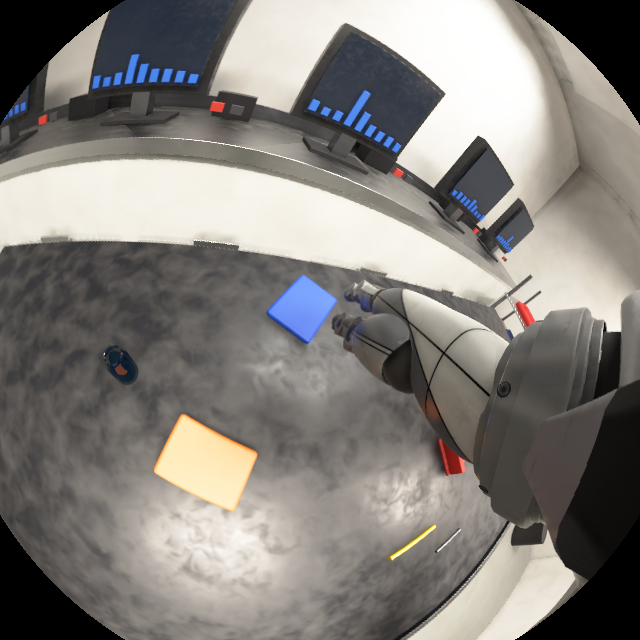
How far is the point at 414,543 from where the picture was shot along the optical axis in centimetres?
23.1

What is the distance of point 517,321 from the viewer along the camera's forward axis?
237.7 cm

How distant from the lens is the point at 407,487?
30.5 centimetres

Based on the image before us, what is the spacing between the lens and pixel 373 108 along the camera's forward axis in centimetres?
61.5

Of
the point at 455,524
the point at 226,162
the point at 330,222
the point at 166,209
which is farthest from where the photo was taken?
the point at 330,222

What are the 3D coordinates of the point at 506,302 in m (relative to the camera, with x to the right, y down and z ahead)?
(2.768, -0.260, 2.545)

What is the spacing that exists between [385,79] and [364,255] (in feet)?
2.97

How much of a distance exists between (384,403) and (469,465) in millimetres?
322

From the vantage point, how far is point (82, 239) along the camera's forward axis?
55.9cm

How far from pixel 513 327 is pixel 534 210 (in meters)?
1.78

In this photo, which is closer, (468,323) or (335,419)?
(468,323)

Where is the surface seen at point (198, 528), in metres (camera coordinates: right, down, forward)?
(-0.147, 0.252, 0.160)

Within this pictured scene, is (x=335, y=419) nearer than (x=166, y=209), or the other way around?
(x=335, y=419)

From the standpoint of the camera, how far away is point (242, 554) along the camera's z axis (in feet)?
0.53

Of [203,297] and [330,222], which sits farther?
[330,222]

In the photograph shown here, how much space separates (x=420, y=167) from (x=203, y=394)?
6.781 feet

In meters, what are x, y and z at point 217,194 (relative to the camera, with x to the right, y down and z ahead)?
(-0.382, -0.468, 0.693)

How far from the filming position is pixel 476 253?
1.28m

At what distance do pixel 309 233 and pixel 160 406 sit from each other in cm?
91.7

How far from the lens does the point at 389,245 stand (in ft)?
3.75

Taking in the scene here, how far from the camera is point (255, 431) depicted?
0.27 metres

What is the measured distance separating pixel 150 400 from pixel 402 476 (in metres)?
0.41

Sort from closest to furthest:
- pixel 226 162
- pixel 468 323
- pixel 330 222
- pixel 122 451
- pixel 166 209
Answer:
1. pixel 468 323
2. pixel 122 451
3. pixel 226 162
4. pixel 166 209
5. pixel 330 222
